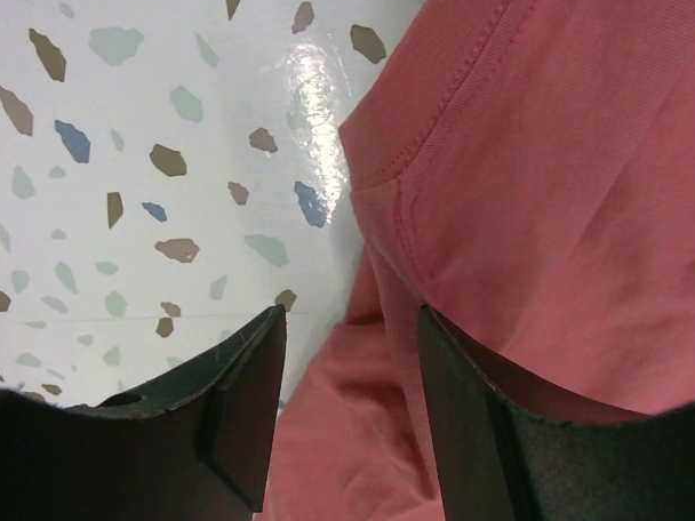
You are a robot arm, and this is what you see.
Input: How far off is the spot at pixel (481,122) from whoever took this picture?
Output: 5.7 inches
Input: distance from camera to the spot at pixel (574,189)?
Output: 5.8 inches
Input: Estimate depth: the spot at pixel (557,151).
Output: 5.6 inches
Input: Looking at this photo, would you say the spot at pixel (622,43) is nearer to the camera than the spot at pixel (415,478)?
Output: Yep
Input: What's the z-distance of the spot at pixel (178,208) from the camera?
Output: 7.4 inches
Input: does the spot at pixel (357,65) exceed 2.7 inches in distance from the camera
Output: Yep
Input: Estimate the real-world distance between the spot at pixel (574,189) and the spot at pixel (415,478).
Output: 5.0 inches
